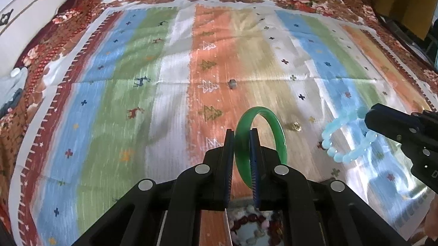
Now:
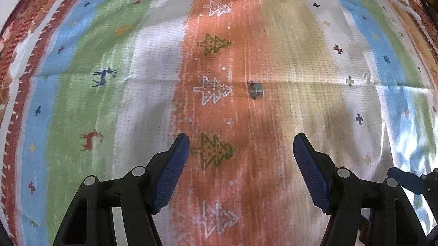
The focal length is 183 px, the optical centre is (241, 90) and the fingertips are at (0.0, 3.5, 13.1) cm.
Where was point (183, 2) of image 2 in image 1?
[186, 42]
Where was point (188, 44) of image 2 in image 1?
[193, 65]
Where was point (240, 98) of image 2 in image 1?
[224, 89]
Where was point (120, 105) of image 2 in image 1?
[155, 95]
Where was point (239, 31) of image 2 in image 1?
[221, 57]
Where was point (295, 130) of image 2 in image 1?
[257, 103]
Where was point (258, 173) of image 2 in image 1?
[236, 123]
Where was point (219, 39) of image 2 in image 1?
[210, 62]
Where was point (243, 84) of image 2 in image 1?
[225, 83]
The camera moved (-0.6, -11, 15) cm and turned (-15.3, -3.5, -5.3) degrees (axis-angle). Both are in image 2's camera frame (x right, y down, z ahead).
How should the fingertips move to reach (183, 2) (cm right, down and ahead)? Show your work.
In image 1: (186, 42)
Lens distortion: too large to triangulate
Depth ≈ 26.1 cm
Right of the camera ≈ -9.4 cm
Down from the camera ≈ -14.3 cm
Offset = (right, down, depth) - fingertips = (-9.4, -14.3, 26.1) - (0.0, 3.5, 13.1) = (-9.4, -17.8, 13.0) cm
Would closing now pinch that exact spot? no
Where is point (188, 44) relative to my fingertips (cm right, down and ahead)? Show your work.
In image 1: (193, 65)
Lens distortion: small
With the camera's turn undone = (193, 65) rotated by (15.3, 3.5, 5.3) degrees = (207, 9)
Shift in y = 9 - 44 = -35 px
Pixels from centre = 9 - 90 = -81 px
Depth = (focal length · move down - pixels from centre · move ahead) / shift = (183 · (-11) - (-81) · 15) / (-35) = (-2013 - (-1215)) / (-35) = -798 / (-35) = 22.8 cm
Right of the camera ≈ -6.9 cm
Down from the camera ≈ -6.1 cm
Offset = (right, down, depth) - fingertips = (-6.9, -6.1, 22.8) - (0.0, 3.5, 13.1) = (-6.9, -9.6, 9.7) cm
Would closing now pinch that exact spot? no
